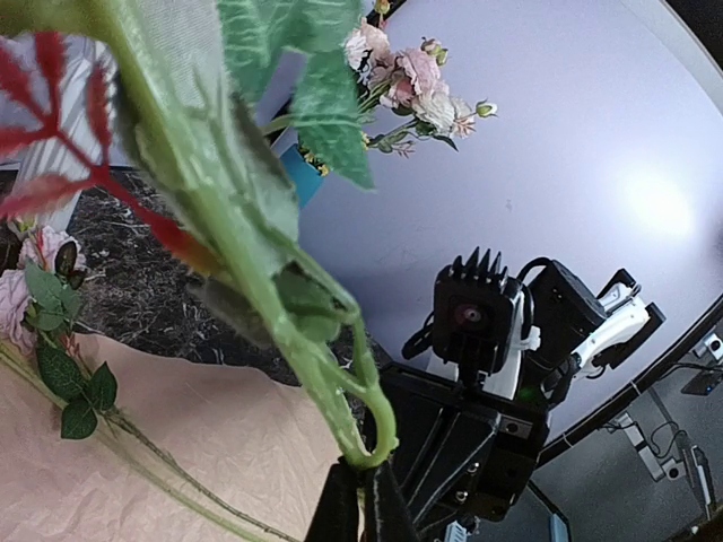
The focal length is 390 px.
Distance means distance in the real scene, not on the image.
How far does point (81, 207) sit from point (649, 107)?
1.05 meters

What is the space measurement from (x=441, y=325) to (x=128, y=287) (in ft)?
1.31

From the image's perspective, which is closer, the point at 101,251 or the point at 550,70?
the point at 101,251

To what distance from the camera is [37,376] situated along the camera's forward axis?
248mm

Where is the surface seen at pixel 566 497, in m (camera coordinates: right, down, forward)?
(0.656, 0.688, 0.920)

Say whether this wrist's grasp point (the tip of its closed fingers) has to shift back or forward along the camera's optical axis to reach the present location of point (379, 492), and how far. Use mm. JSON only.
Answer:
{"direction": "back", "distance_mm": 18}

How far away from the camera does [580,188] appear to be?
68.8cm

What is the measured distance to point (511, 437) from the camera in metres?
0.18

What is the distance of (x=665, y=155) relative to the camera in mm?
608

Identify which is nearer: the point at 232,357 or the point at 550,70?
the point at 232,357

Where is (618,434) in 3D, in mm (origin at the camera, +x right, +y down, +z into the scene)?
(612, 372, 690)

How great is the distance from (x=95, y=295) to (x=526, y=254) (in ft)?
2.48

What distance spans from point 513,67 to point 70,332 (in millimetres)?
874

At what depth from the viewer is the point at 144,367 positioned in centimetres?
35.9

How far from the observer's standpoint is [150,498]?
0.26 metres

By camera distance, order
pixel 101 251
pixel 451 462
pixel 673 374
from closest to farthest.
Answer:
pixel 451 462 < pixel 101 251 < pixel 673 374

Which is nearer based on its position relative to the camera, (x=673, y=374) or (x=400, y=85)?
(x=400, y=85)

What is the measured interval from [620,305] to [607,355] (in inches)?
3.74

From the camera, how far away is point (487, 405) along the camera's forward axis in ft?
0.61

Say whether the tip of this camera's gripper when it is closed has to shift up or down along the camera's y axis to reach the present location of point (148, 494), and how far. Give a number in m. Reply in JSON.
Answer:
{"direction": "down", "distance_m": 0.138}

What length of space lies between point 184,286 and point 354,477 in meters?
0.47

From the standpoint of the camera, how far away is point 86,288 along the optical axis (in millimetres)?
367

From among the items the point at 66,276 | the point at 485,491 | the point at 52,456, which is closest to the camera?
the point at 485,491

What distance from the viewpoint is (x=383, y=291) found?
86.0cm

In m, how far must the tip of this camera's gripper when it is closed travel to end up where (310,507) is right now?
0.36

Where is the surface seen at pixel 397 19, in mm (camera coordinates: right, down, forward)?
(103, -578, 755)

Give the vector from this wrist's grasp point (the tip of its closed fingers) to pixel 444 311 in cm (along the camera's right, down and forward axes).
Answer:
(3.7, -3.7, 7.0)
